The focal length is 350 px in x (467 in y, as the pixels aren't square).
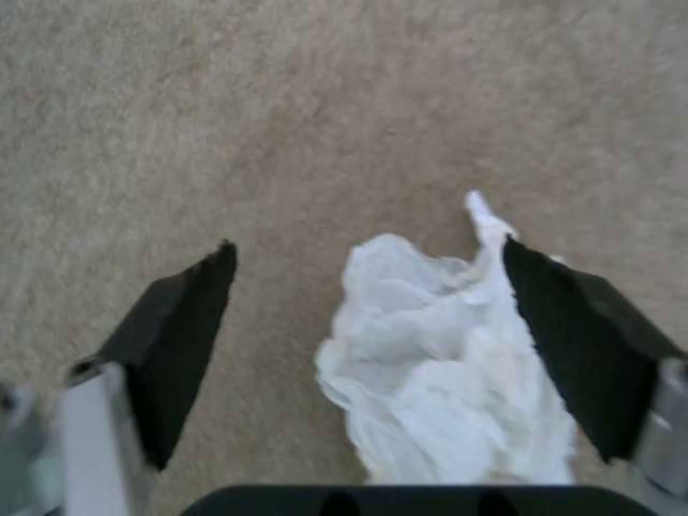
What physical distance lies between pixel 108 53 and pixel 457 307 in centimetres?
23.9

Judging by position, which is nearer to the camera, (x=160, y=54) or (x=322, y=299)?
(x=322, y=299)

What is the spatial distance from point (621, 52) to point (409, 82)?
0.108 meters

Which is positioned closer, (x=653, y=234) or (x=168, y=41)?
(x=653, y=234)

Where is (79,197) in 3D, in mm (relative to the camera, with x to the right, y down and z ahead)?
(-151, -26, 199)

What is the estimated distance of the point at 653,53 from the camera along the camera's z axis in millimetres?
178

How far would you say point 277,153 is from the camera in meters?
0.190

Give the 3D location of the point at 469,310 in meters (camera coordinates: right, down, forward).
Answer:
(0.052, 0.017, 0.147)

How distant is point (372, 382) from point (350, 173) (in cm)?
8.1

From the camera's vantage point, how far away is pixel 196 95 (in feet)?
0.674

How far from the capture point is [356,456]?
152 millimetres

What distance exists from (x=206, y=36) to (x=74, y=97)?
8.7cm

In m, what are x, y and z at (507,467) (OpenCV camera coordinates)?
(0.060, 0.058, 0.129)

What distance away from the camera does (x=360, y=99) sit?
19.2 centimetres

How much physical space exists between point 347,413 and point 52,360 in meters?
0.156

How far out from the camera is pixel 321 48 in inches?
7.97

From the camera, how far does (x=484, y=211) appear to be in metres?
0.165

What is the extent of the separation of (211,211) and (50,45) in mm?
154

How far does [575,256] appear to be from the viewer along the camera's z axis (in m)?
0.160

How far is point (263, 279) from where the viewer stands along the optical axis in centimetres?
17.5
